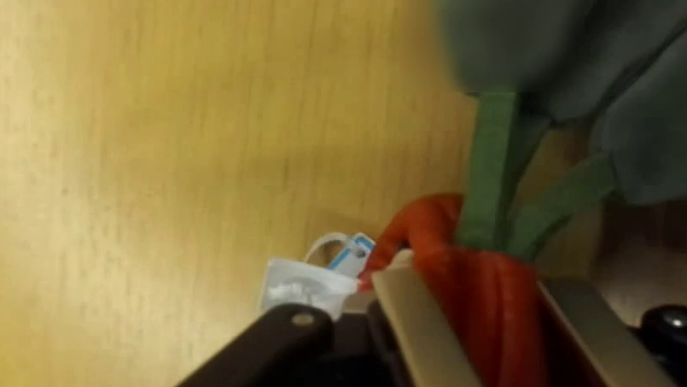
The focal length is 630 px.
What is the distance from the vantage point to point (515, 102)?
0.158 m

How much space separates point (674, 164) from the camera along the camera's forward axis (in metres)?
0.163

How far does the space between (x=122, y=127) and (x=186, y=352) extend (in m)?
0.083

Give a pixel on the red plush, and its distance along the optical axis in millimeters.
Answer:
(495, 320), 127 millimeters

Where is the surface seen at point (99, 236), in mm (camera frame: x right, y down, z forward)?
(-88, 15, 225)

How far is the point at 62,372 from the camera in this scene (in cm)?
22.9

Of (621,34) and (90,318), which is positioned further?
(90,318)

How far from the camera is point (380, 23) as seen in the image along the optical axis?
20.6cm

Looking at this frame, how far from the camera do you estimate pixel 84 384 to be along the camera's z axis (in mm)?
228

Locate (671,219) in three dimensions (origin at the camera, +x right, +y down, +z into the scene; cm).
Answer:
(10.1, 0.8, 19.6)

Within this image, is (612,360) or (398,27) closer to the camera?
(612,360)

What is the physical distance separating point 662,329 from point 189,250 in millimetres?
152

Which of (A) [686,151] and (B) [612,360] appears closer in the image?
(B) [612,360]

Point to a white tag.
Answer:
[308, 287]

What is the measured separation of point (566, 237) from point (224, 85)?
12.4cm

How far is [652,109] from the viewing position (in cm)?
16.2

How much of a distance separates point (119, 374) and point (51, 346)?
28 mm

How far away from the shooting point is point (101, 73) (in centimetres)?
22.1

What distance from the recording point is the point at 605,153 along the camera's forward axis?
164 millimetres
